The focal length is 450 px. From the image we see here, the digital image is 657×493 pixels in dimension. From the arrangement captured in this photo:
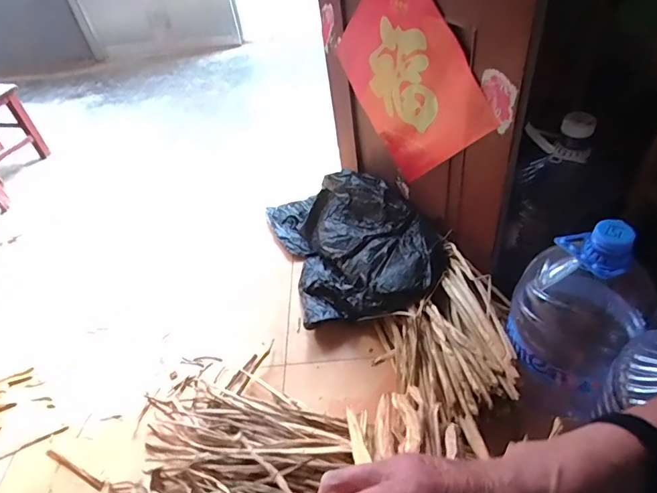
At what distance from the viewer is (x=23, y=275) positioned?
1494 mm

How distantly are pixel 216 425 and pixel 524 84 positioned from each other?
88.3 cm

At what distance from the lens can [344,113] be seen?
4.205ft

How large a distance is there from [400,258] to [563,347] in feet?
1.357

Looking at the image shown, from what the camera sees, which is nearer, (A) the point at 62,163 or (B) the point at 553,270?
(B) the point at 553,270

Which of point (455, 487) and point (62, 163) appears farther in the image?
point (62, 163)

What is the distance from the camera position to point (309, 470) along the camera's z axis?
2.844 feet

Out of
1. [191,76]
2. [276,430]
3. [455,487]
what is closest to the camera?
[455,487]

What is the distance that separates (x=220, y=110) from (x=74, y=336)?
133.3cm

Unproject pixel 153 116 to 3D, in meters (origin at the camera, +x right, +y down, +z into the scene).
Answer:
(-0.821, -0.613, 2.155)

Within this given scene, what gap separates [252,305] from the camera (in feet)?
4.072

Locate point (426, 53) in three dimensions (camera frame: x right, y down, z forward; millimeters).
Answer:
(197, -384, 877)

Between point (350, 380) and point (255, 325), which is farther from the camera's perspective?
point (255, 325)

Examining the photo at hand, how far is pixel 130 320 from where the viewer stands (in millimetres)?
1259

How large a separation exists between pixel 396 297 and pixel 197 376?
507 mm

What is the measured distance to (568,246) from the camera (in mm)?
676

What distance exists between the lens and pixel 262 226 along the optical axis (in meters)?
1.438

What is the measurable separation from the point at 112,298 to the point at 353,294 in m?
0.730

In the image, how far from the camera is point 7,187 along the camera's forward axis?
173.6cm

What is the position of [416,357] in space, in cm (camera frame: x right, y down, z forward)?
(19.4, 24.1, 96.3)

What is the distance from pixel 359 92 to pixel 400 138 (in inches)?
6.86

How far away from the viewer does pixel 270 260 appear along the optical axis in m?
1.333

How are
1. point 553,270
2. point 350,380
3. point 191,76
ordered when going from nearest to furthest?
point 553,270, point 350,380, point 191,76
